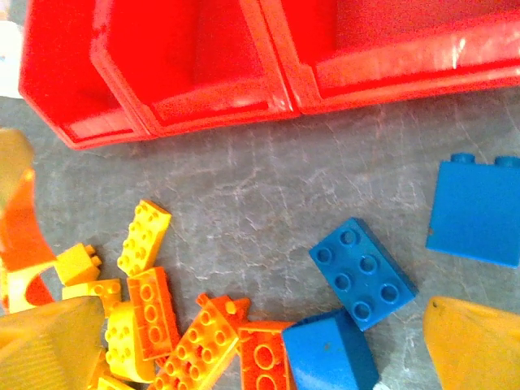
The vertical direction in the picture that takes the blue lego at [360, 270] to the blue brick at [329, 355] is down.
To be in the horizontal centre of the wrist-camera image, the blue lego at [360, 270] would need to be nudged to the left.
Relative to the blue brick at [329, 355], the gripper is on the left.
